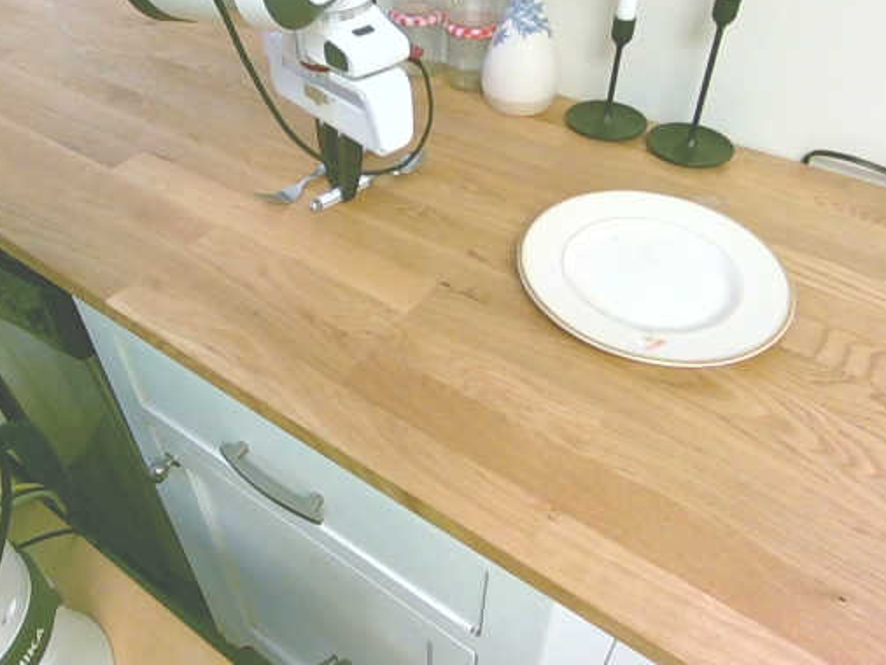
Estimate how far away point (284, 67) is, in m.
0.712
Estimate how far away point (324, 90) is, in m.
0.669
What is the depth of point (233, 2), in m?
0.510
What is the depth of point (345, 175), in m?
0.729
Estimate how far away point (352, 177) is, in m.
0.739
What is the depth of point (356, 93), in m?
0.632
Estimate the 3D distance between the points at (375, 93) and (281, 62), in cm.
16.4
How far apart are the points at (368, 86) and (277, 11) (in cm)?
11.7
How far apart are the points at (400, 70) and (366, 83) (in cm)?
3.7
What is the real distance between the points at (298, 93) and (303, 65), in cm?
6.5
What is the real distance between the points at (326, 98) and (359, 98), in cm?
5.6
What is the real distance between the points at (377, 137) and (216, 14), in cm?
17.2
